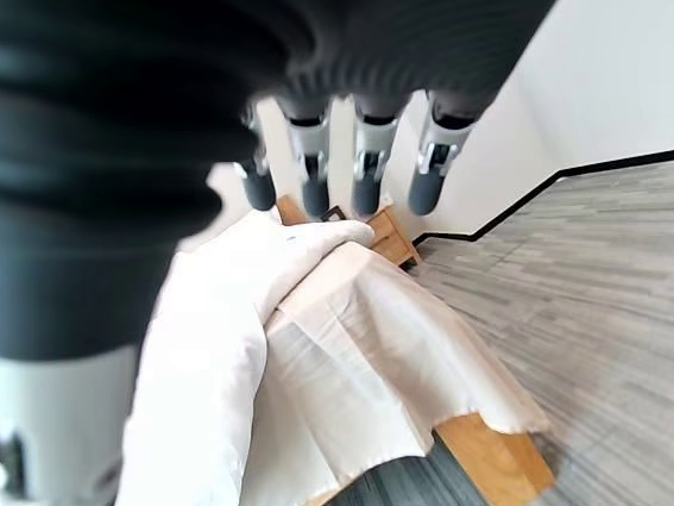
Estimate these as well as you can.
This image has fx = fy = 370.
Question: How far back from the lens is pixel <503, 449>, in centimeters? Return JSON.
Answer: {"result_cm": 63.4}

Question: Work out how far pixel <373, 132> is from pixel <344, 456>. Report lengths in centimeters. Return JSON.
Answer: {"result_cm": 59.2}

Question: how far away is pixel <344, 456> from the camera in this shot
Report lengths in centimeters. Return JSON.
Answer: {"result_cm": 59.9}

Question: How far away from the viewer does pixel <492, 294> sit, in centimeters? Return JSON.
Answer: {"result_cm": 134.6}

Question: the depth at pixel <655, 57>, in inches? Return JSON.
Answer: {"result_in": 54.8}

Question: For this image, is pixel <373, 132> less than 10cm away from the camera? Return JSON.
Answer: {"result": false}

